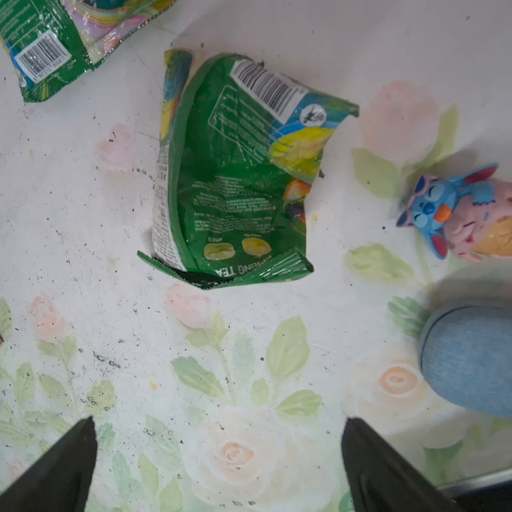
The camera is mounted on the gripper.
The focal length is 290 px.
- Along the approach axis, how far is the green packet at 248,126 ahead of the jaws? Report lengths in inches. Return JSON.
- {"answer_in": 4.0}
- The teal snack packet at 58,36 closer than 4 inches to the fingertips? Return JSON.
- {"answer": false}
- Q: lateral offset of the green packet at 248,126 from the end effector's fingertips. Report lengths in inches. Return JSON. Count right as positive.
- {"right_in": 0.7}
